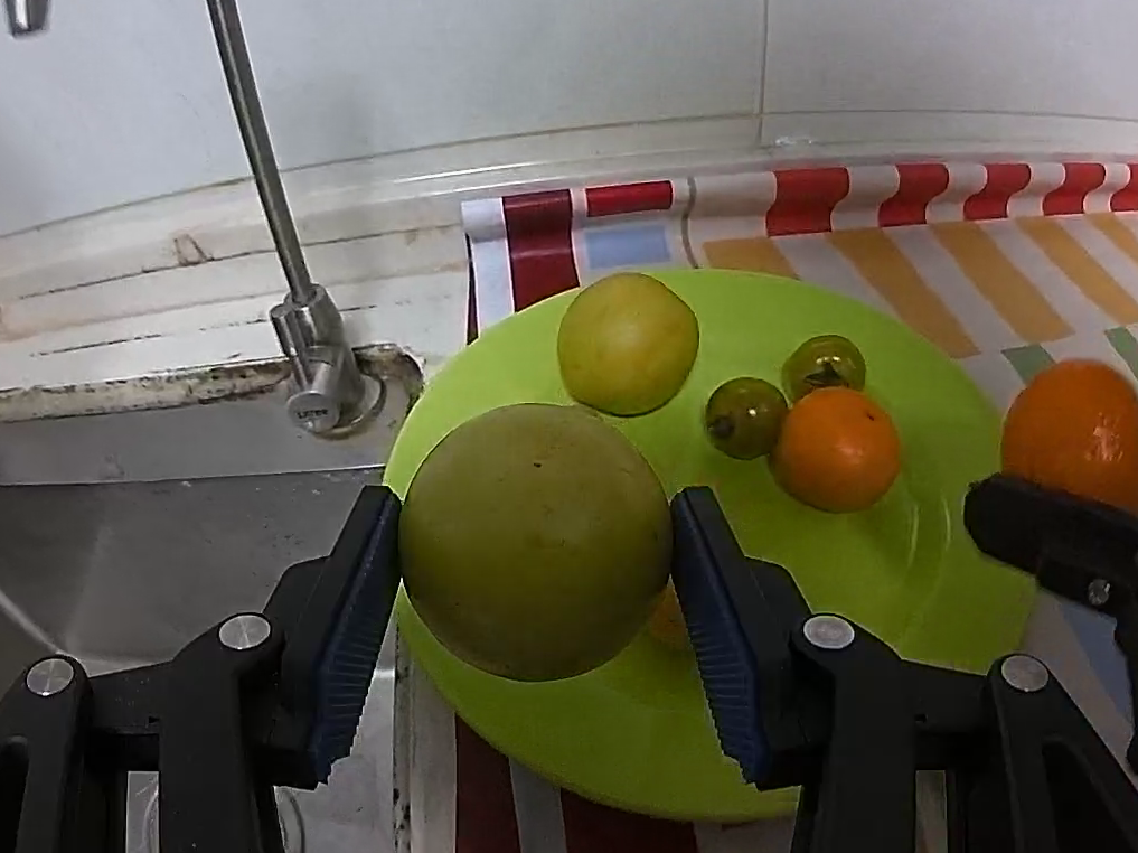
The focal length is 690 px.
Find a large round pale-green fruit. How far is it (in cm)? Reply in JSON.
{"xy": [533, 523], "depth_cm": 9.8}
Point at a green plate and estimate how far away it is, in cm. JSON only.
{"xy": [627, 734], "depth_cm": 15.0}
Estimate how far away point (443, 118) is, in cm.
31.7
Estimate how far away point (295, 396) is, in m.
0.250
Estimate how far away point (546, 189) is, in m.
0.324
